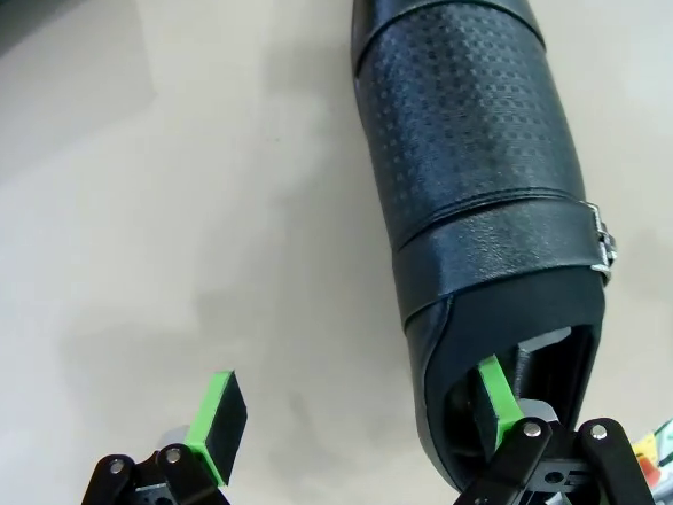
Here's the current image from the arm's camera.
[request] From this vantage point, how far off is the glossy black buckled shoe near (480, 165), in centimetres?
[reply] 11.9 centimetres from the camera.
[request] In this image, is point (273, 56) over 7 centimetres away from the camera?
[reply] Yep
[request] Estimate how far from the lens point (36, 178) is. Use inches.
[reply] That's 7.1 inches.
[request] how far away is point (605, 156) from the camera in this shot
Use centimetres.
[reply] About 18.9 centimetres.
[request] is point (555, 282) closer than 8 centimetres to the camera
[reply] Nope
